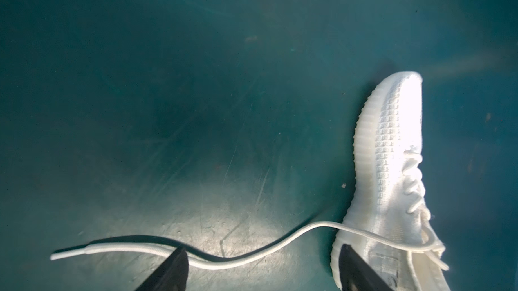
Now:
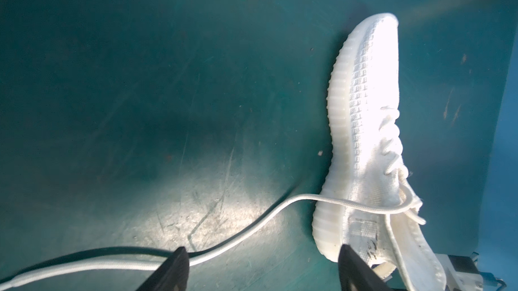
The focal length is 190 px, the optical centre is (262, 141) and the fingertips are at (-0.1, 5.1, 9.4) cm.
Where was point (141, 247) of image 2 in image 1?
[182, 242]
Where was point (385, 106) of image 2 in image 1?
[409, 149]
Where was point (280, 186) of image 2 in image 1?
[305, 210]
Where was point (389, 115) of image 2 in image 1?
[413, 159]
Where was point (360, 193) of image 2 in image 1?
[382, 229]
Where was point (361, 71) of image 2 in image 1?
[388, 117]
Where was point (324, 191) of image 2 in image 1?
[346, 223]
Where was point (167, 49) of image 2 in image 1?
[231, 82]
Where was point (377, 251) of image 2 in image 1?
[398, 289]
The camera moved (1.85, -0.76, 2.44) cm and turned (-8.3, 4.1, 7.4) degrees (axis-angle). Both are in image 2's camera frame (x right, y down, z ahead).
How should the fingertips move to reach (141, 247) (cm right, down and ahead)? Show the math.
Same point in image 1: (182, 242)
Lens distortion: small
Corrected for the turn = (182, 242) rotated by (8.3, -4.1, -7.4) degrees = (183, 221)
Parallax in x = 183 - 141 = 42 px
Pixels from centre = 183 - 262 = -79 px
Depth = (focal length × move right - pixels from centre × move ahead) / parallax = (190 × 1.85 - (-79) × 2.44) / 42 = (351.5 - (-192.76)) / 42 = 544.26 / 42 = 13.0 cm
Right of the camera ≈ -8.3 cm
Down from the camera ≈ 6.8 cm
From the fingertips = (right, down, depth) - fingertips = (-8.3, 6.8, 13.0) - (-0.1, 5.1, 9.4) = (-8.2, 1.7, 3.6) cm
Between the fingers? no
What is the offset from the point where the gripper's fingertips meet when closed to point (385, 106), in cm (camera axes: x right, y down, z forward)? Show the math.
Same point in image 1: (409, 149)
Lens distortion: small
Corrected for the turn = (409, 149) rotated by (8.3, -4.1, -7.4) degrees = (388, 104)
Parallax in x = 388 - 385 = 3 px, too small to triangulate
Depth ≈ 17.6 cm
Right of the camera = (x - centre x) × depth / focal length = (385 - 262) × 17.6 / 190 = 11.4 cm
Down from the camera = (y - centre y) × depth / focal length = (106 - 141) × 17.6 / 190 = -3.2 cm
From the fingertips = (right, down, depth) - fingertips = (11.4, -3.2, 17.6) - (-0.1, 5.1, 9.4) = (11.5, -8.3, 8.2) cm
Between the fingers? no
